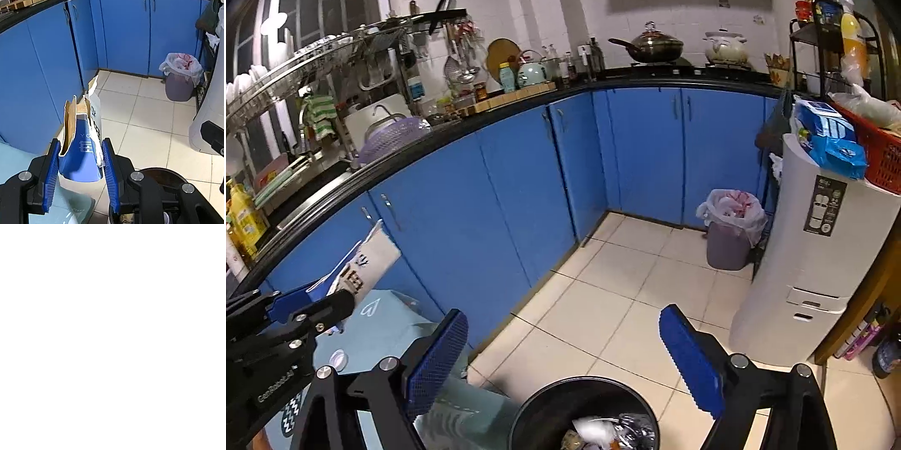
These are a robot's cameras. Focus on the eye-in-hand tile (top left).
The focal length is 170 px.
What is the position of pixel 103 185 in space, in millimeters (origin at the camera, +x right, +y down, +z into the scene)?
(-31, 388, 853)

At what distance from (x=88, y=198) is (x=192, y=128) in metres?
0.842

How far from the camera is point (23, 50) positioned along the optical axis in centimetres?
63.0

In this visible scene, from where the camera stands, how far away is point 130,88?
4.636 feet

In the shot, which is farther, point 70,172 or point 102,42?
point 102,42

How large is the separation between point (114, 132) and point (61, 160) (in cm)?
100.4

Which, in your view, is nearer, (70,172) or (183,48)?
(70,172)

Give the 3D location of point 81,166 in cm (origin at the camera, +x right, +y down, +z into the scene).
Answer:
(-1.9, 3.6, 10.8)

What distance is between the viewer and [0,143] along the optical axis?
337 millimetres

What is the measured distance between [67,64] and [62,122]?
0.386 m

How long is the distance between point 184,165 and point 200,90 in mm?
576

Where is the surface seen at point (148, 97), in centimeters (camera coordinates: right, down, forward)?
(29.0, -11.2, 132.8)

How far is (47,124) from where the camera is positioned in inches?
36.94

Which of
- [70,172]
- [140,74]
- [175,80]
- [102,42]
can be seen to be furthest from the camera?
[140,74]

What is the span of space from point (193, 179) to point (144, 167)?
309 mm

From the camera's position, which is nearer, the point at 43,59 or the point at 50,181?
the point at 50,181

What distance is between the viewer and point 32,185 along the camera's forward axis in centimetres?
6.7

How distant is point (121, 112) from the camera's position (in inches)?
48.31

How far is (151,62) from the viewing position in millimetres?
1362

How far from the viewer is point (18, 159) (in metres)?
0.306

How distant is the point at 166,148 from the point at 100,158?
97.3cm

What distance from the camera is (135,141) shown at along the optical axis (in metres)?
1.049

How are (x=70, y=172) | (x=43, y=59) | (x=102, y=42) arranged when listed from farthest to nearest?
(x=102, y=42), (x=43, y=59), (x=70, y=172)
